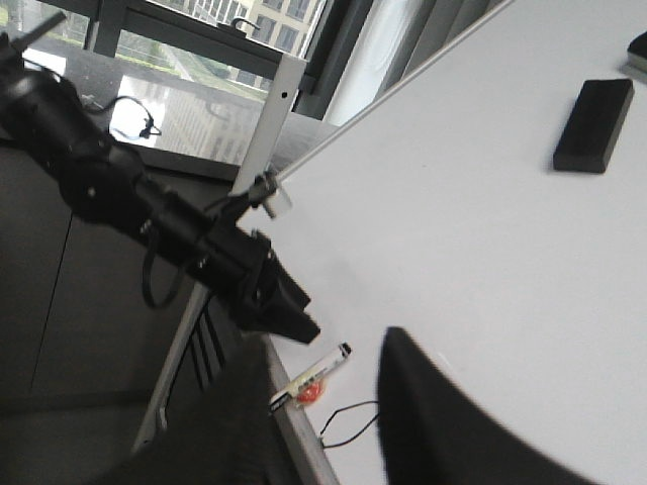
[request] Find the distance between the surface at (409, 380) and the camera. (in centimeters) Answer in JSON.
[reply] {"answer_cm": 9}
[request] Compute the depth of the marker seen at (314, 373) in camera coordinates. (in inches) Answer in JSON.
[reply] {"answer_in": 21}
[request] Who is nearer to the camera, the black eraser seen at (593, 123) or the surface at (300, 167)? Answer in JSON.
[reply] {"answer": "black eraser seen at (593, 123)"}
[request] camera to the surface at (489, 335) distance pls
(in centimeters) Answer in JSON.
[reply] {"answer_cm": 47}
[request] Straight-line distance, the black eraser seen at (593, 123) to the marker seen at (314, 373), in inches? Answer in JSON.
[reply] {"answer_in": 15}
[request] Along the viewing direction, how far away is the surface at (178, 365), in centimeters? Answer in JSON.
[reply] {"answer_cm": 93}
